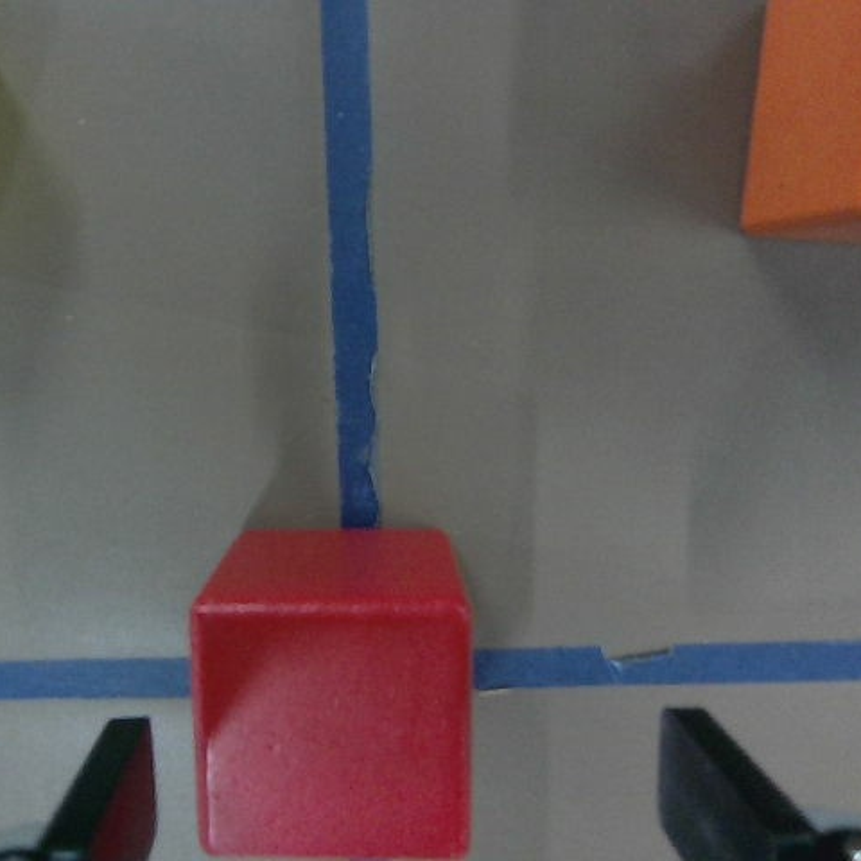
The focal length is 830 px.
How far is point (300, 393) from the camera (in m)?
0.187
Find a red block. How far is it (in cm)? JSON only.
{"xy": [332, 635], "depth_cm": 14.2}
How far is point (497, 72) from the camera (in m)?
0.175
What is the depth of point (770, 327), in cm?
18.0
